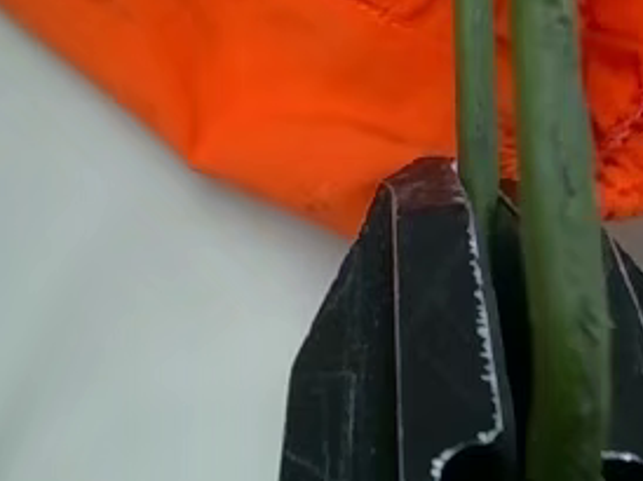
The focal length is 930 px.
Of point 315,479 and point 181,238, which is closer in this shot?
point 315,479

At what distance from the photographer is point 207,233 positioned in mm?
173

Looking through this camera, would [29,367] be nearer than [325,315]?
No

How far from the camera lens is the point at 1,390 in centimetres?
17.8

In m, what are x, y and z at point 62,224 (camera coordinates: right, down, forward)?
(-0.048, -0.003, 0.178)

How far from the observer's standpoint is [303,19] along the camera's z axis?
0.541 feet

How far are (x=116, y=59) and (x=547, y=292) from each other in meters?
0.13

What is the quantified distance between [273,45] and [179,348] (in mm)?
57

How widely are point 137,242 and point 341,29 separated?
2.14 inches

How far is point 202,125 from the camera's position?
0.17 meters

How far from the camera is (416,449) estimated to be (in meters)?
0.06

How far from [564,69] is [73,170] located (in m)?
0.13

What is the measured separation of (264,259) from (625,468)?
116 mm

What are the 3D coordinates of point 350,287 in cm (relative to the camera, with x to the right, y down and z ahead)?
(0.2, 0.4, 7.3)

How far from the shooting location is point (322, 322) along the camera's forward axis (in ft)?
0.23

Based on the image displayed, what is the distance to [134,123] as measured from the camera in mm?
177

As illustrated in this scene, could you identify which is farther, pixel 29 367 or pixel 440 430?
pixel 29 367

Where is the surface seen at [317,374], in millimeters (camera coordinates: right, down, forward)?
(0, 9, 67)

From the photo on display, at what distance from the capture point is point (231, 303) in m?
0.17

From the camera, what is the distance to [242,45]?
0.553ft
